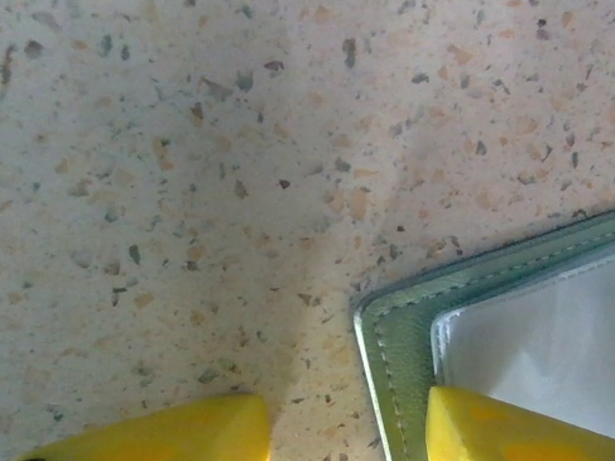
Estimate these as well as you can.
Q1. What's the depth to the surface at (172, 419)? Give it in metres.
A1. 0.076 metres

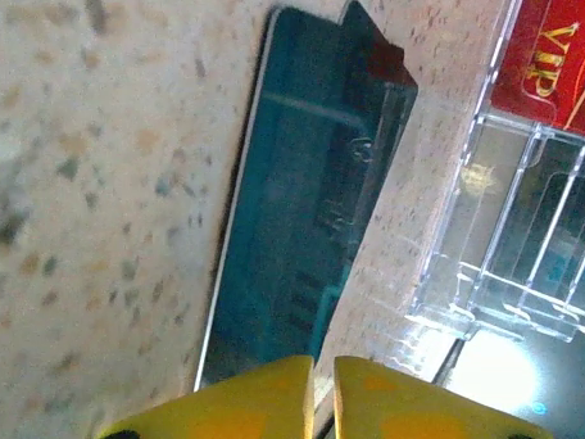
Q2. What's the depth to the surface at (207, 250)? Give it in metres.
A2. 0.076 metres

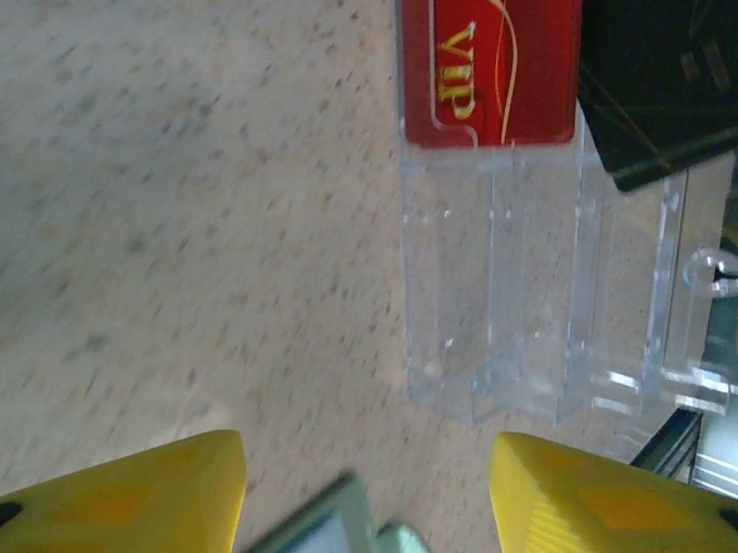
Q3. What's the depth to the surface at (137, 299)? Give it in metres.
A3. 0.128 metres

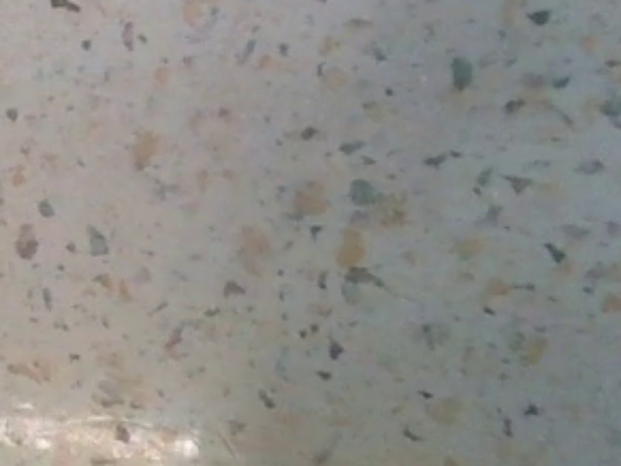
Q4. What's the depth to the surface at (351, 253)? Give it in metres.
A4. 0.095 metres

